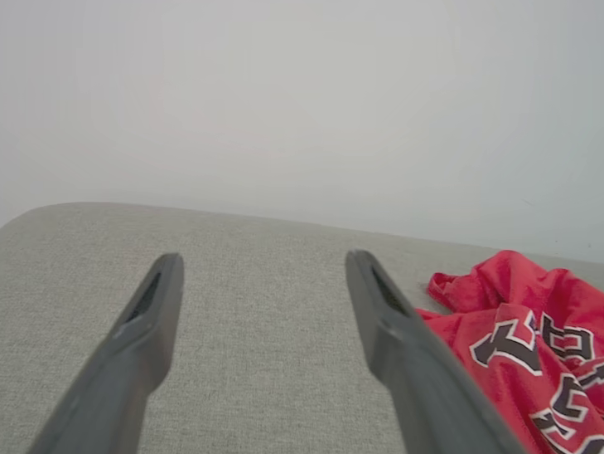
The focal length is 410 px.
Question: Distance of the garment at 576,381 from the lens, in m?
Answer: around 0.266 m

Question: Determine the additional camera distance of the spot at pixel 306,96 over the spot at pixel 102,220. (in m)
Answer: around 0.128 m

Question: Tell me the distance from the camera to the spot at pixel 462,34. (in m)
Answer: around 0.580 m

Question: Tell me if the spot at pixel 178,133 is farther away than the spot at pixel 143,355. Yes or no?
Answer: yes

Question: What's the distance to the spot at pixel 339,101 from the camera position, in m?
Answer: around 0.607 m

Question: Depth to the spot at pixel 12,284, please. (in m)
Answer: around 0.349 m

